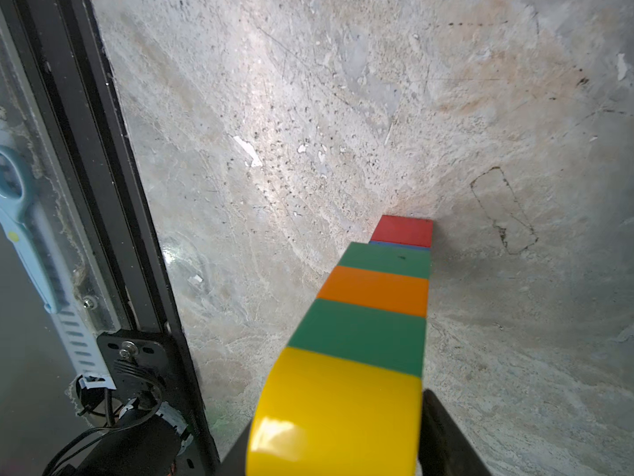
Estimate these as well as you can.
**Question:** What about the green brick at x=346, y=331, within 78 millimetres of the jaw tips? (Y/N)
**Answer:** Y

